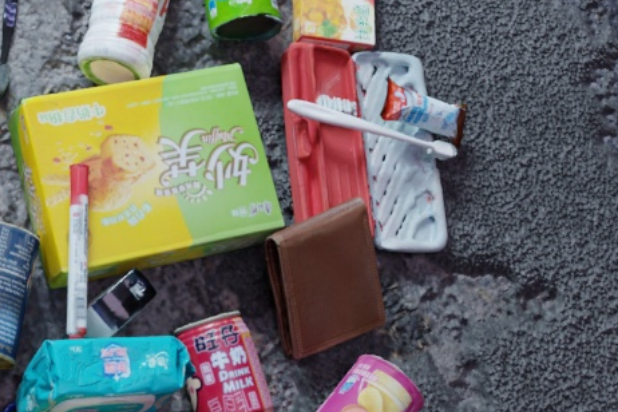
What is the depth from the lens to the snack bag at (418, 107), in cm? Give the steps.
Edges: (385, 98), (464, 127)
Real size parallel to the image plane ≈ 7.9 cm
Size in the image = sqrt((464 - 385)^2 + (127 - 98)^2) = 84 px
Focal length ≈ 1230 px
Distance from the camera = focal length * real size / size in the image = 1230 * 7.9 / 84 = 115.7 cm
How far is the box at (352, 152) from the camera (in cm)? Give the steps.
Edges: (380, 53), (381, 249)
Real size parallel to the image plane ≈ 18.6 cm
Size in the image = sqrt((381 - 380)^2 + (249 - 53)^2) = 196 px
Distance from the camera = focal length * real size / size in the image = 1230 * 18.6 / 196 = 116.7 cm
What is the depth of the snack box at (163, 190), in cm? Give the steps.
Edges: (24, 197), (264, 145)
Real size parallel to the image plane ≈ 21.5 cm
Size in the image = sqrt((264 - 24)^2 + (197 - 145)^2) = 246 px
Distance from the camera = focal length * real size / size in the image = 1230 * 21.5 / 246 = 107.5 cm
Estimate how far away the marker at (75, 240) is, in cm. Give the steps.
Edges: (81, 162), (75, 338)
Real size parallel to the image plane ≈ 14.3 cm
Size in the image = sqrt((81 - 75)^2 + (338 - 162)^2) = 176 px
Distance from the camera = focal length * real size / size in the image = 1230 * 14.3 / 176 = 99.9 cm
